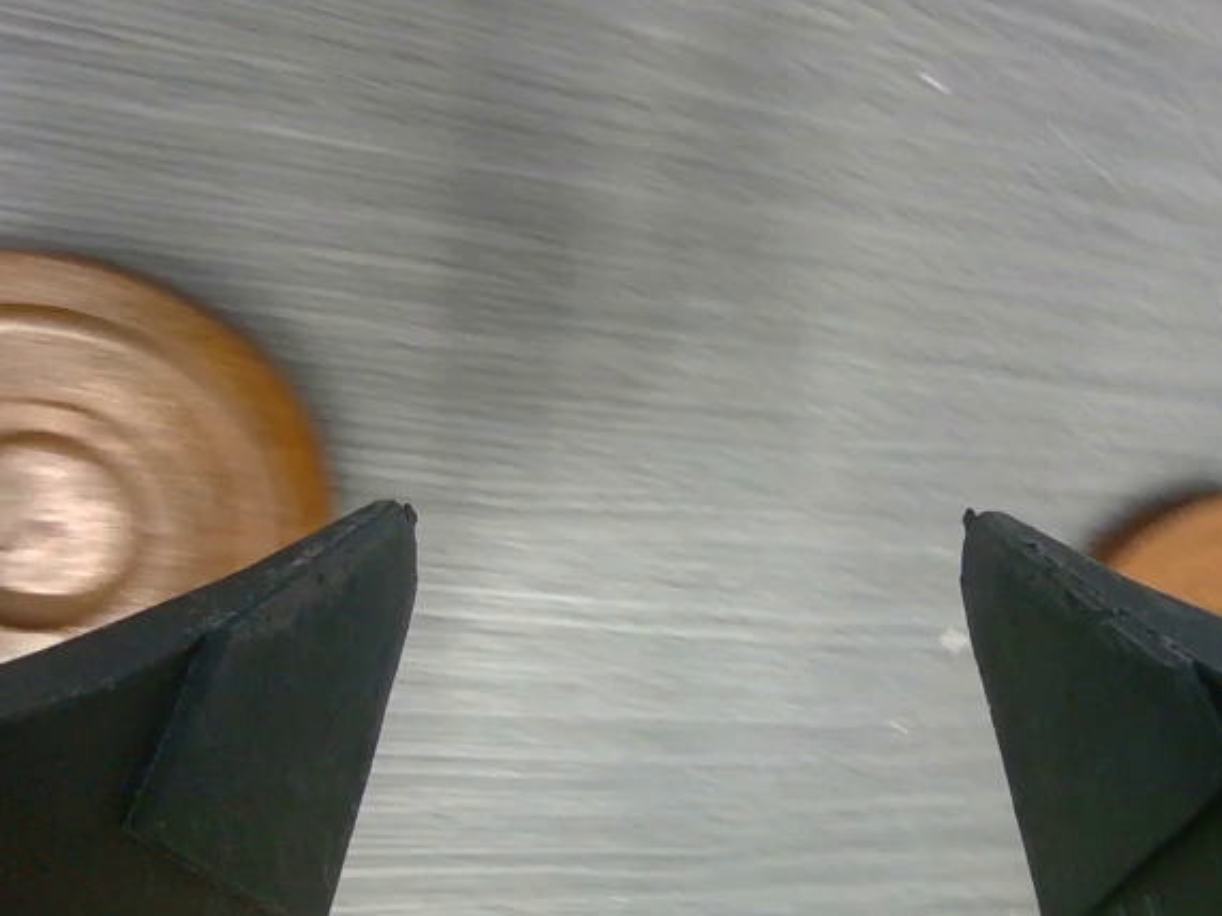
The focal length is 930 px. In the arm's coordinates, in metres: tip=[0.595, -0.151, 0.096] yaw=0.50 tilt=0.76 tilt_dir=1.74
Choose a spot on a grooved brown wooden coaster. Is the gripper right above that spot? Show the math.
Grooved brown wooden coaster: at (18, 478)
Going straight down, the gripper lands at: (602, 439)
Gap right in the picture ≈ -0.117 m
Gap up in the picture ≈ -0.002 m
Picture right, in the arm's axes = (cos(yaw), sin(yaw)) = (cos(0.50), sin(0.50)) = (0.878, 0.479)
Picture up, in the arm's axes = (-sin(yaw), cos(yaw)) = (-0.479, 0.878)
Move = gap right · picture right + gap up · picture up = -0.117 · (0.878, 0.479) + (-0.002) · (-0.479, 0.878) = (-0.102, -0.058) m
Target = tip + move = (0.595, -0.151) + (-0.102, -0.058) = (0.493, -0.209) m
Length of the move = √((-0.102)² + (-0.058)²) = 0.117 m
Lined up (within 0.02 m)? 0.117 ≥ 0.02, so no
